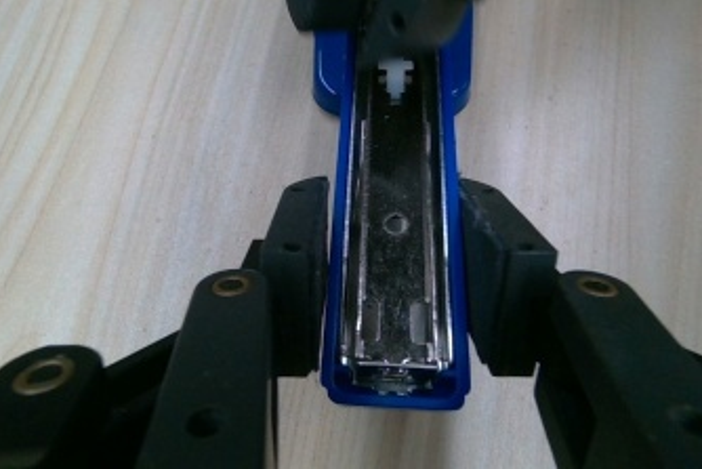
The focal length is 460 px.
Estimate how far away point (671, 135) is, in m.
0.14
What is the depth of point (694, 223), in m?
0.13
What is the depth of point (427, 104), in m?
0.10
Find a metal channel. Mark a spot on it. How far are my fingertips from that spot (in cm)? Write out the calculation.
Where the fingertips would meet: pixel (398, 224), depth ≈ 11.2 cm
Metal channel: pixel (396, 314), depth ≈ 7.6 cm
Ahead = object depth - fingertip depth = 7.6 - 11.2 = -3.6 cm
Right of the fingertips ≈ -0.3 cm
Down from the fingertips ≈ 1.4 cm
Straight-line distance = sqrt(ahead^2 + right^2 + down^2) = sqrt((-3.6)^2 + (-0.3)^2 + 1.4^2) = 3.9 cm
